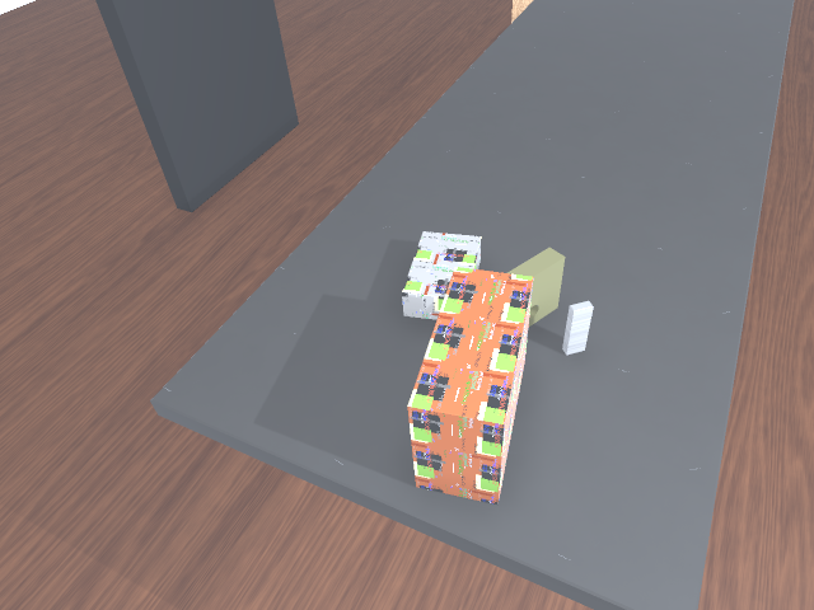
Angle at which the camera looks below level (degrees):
44
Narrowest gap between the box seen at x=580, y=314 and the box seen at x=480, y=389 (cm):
4.7
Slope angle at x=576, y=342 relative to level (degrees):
90
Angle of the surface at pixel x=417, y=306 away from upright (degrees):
0
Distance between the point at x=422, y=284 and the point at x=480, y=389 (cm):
24.7
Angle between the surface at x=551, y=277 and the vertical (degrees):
0
